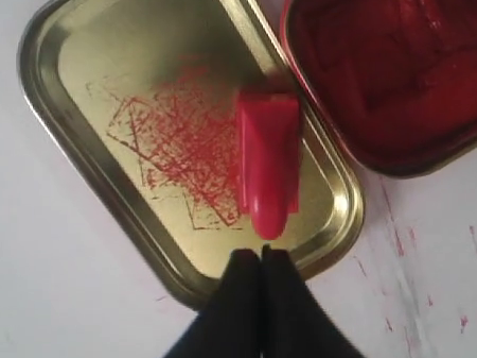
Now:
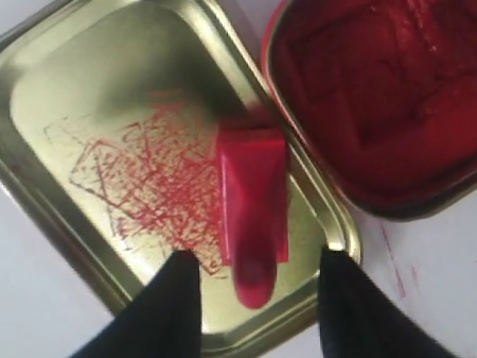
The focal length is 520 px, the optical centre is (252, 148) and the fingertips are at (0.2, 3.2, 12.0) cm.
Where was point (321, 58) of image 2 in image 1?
[332, 30]
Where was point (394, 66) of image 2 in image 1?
[398, 39]
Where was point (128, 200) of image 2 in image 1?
[157, 153]
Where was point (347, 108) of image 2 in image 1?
[354, 76]
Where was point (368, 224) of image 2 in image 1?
[371, 186]
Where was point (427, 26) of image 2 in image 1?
[428, 3]
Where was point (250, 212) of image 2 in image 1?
[266, 166]
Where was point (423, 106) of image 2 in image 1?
[423, 77]
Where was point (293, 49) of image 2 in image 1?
[307, 21]
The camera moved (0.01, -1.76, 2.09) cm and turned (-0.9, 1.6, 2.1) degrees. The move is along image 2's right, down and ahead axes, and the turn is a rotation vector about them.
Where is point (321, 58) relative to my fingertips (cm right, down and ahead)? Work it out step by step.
Same point in image 1: (332, 30)
Lens distortion: small
With the camera's turn undone = (332, 30) rotated by (0.9, -1.6, -2.1) degrees = (313, 19)
Parallax in y = 19 − 58 = -39 px
Pixels from centre = 19 − 148 = -129 px
Depth = (focal length × move down − pixels from centre × move ahead) / parallax = (520 × (-1.76) − (-129) × 2.09) / (-39) = (-915.2 − (-269.61)) / (-39) = -645.59 / (-39) = 16.6 cm
Right of the camera = (x − centre x) × depth / focal length = (321 − 252) × 16.6 / 520 = 2.2 cm
Down from the camera = (y − centre y) × depth / focal length = (58 − 148) × 16.6 / 520 = -2.9 cm
From the fingertips = (right, down, depth) − fingertips = (2.2, -2.9, 16.6) − (0.2, 3.2, 12.0) = (2.0, -6.1, 4.6) cm
Between the fingers? no
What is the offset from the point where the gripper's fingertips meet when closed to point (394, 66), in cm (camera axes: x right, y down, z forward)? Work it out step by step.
Same point in image 1: (398, 39)
Lens distortion: small
With the camera's turn undone = (398, 39) rotated by (0.9, -1.6, -2.1) degrees = (379, 26)
Parallax in y = 26 − 66 = -40 px
Pixels from centre = 26 − 148 = -122 px
Depth = (focal length × move down − pixels from centre × move ahead) / parallax = (520 × (-1.76) − (-122) × 2.09) / (-40) = (-915.2 − (-254.98)) / (-40) = -660.22 / (-40) = 16.5 cm
Right of the camera = (x − centre x) × depth / focal length = (394 − 252) × 16.5 / 520 = 4.5 cm
Down from the camera = (y − centre y) × depth / focal length = (66 − 148) × 16.5 / 520 = -2.6 cm
From the fingertips = (right, down, depth) − fingertips = (4.5, -2.6, 16.5) − (0.2, 3.2, 12.0) = (4.3, -5.8, 4.5) cm
Between the fingers? no
